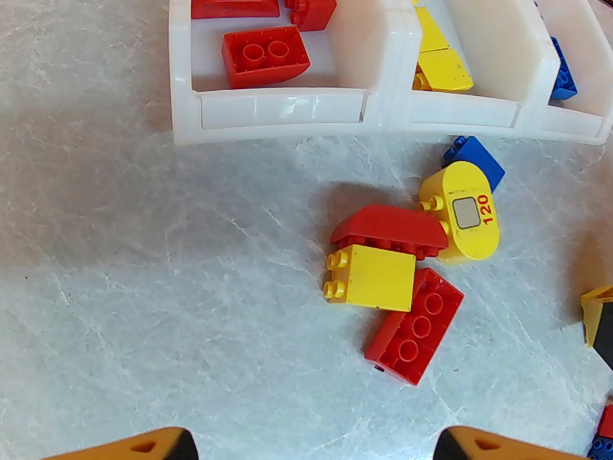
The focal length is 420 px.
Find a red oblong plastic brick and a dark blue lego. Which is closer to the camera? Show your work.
Red oblong plastic brick: at (403, 349), depth ≈ 23.5 cm
Dark blue lego: at (470, 150), depth ≈ 27.4 cm
Compare the depths: 23.5 < 27.4
Answer: red oblong plastic brick
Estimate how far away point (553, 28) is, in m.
0.324
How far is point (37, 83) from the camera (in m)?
0.222
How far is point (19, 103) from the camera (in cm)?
21.7
